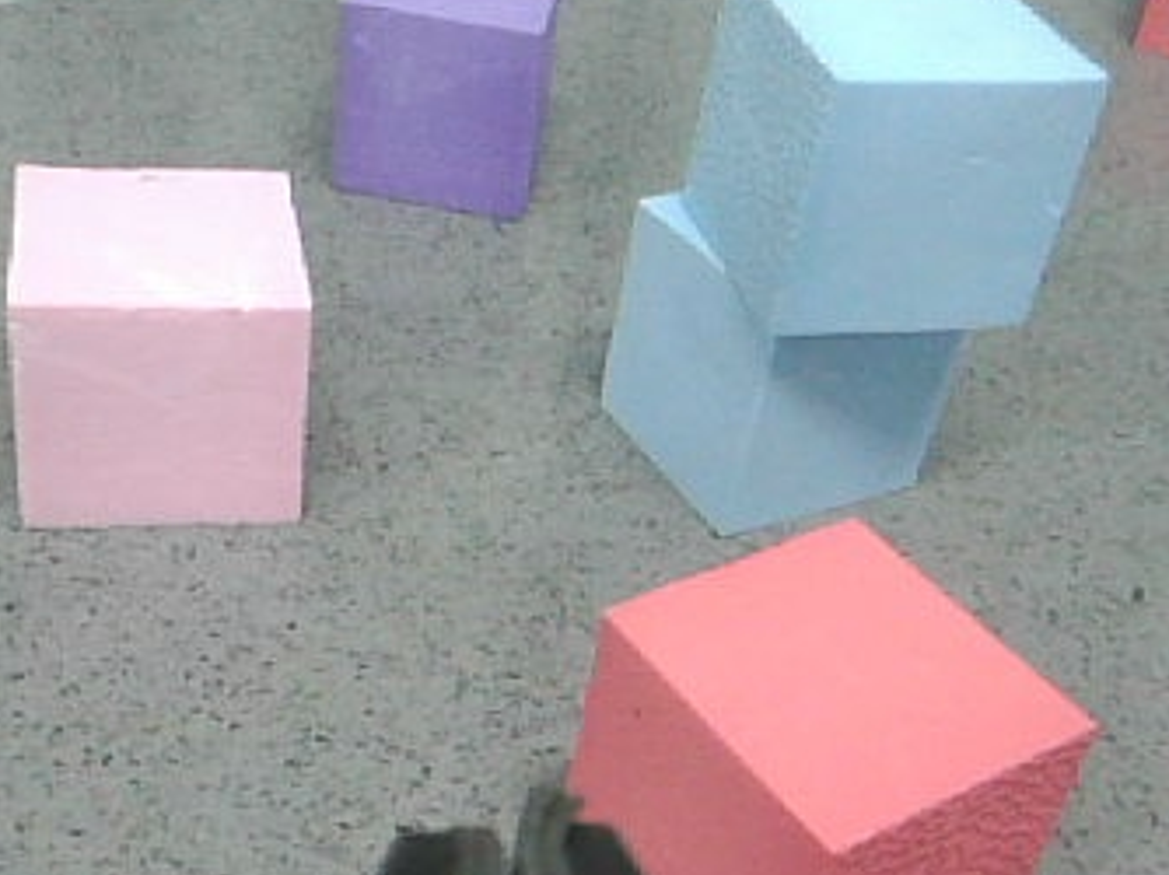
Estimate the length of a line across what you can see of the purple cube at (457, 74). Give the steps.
True size ≈ 6.0 cm
Opposite edges: (342, 58), (546, 88)
Size in the image = √((546 − 342)² + (88 − 58)²) = 206 px
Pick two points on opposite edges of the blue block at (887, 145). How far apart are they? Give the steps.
True size ≈ 8.4 cm
Opposite edges: (698, 145), (1086, 145)
Size in the image = 1086 − 698 = 388 px
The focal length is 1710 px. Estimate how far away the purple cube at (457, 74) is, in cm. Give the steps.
Depth = focal length × true size ÷ size in the image = 1710 × 6.0 ÷ 206 = 49.8 cm
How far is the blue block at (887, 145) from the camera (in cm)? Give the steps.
Depth = focal length × true size ÷ size in the image = 1710 × 8.4 ÷ 388 = 37.0 cm
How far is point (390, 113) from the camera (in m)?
0.51
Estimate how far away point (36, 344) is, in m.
0.36
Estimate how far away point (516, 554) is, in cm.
39.9
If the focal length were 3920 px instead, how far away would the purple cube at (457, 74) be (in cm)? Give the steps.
Depth = focal length × true size ÷ size in the image = 3920 × 6.0 ÷ 206 = 114.2 cm
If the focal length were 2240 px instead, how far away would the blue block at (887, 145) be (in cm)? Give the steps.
Depth = focal length × true size ÷ size in the image = 2240 × 8.4 ÷ 388 = 48.5 cm
